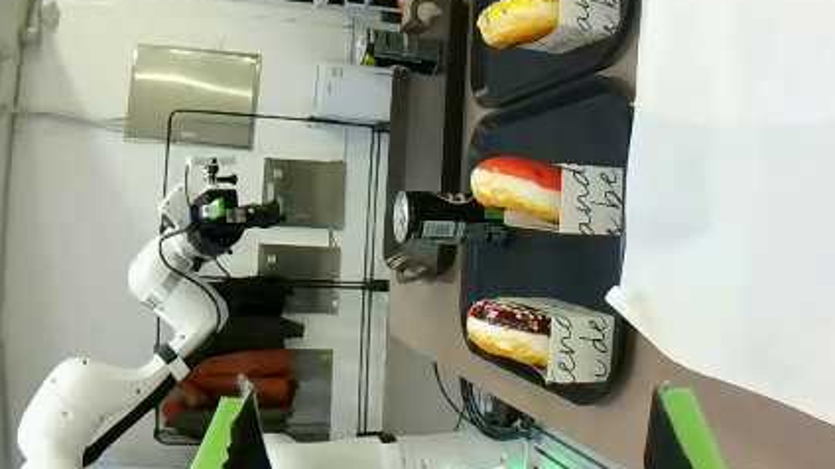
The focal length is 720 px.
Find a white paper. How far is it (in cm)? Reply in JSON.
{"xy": [591, 190], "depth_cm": 49.4}
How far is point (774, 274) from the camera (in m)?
0.35
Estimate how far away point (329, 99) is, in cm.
311.7
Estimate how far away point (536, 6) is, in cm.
53.2
